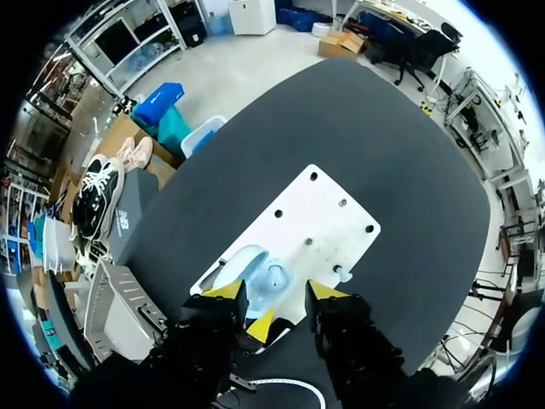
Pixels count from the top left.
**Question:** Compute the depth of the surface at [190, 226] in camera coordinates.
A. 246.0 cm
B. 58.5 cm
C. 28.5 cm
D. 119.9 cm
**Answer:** C.

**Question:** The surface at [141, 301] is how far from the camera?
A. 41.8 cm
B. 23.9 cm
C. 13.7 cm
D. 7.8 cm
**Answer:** B.

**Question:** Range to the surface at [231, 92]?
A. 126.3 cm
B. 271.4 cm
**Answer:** A.

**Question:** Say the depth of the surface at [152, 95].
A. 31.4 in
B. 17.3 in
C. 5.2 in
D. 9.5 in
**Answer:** A.

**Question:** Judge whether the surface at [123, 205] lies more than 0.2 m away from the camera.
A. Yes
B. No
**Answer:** A.

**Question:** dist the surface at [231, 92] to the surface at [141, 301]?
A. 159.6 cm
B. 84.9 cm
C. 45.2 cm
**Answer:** A.

